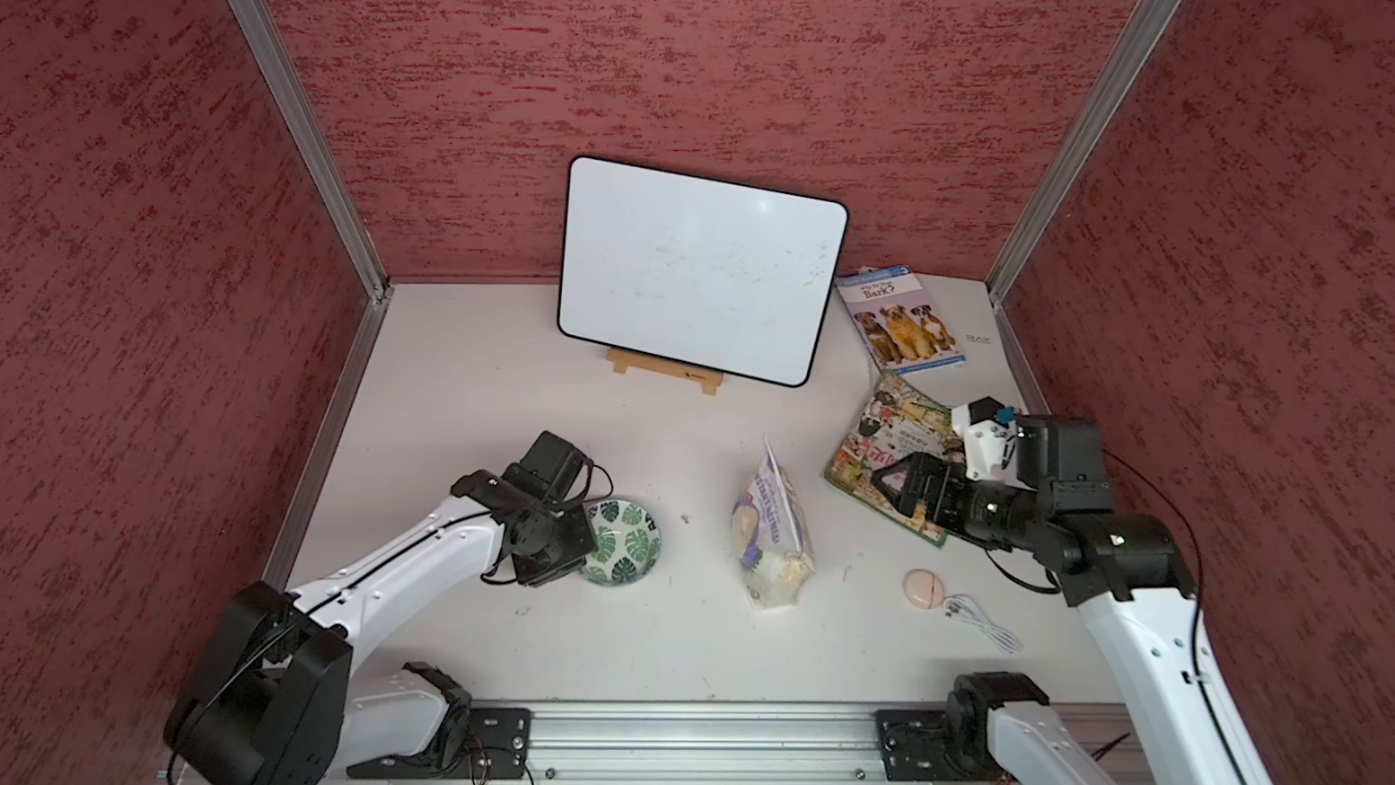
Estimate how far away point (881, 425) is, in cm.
102.1
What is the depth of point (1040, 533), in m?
0.529
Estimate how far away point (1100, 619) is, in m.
0.483
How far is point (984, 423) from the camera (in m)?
0.674
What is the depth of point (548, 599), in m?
0.863
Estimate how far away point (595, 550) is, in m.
0.761
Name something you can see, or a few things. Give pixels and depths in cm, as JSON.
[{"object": "wooden whiteboard easel stand", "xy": [711, 383], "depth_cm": 105.1}, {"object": "white whiteboard black frame", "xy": [727, 282], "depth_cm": 97.5}, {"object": "dog cover book", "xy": [904, 332], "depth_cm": 113.1}]
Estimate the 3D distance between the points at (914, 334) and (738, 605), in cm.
56.3
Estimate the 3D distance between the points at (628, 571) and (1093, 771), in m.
0.516
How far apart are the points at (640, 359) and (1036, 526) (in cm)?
63.0
